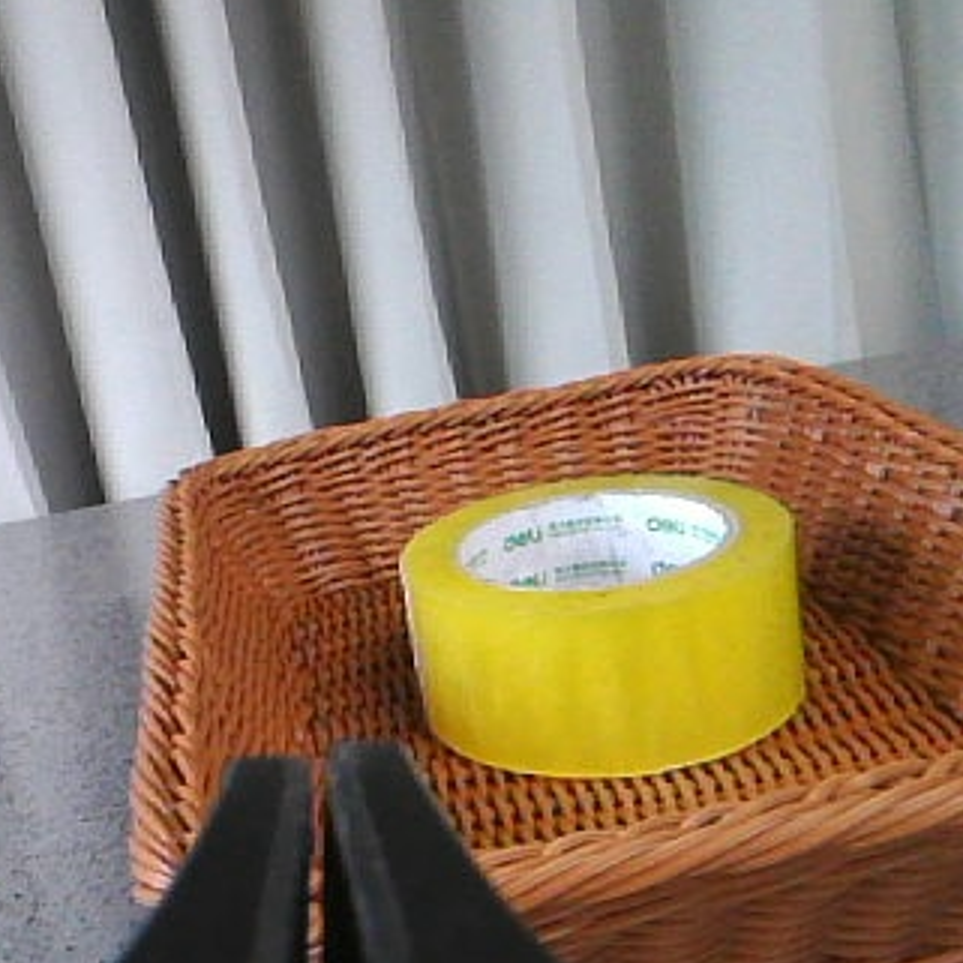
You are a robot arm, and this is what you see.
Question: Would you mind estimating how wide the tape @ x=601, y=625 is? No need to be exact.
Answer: 11cm

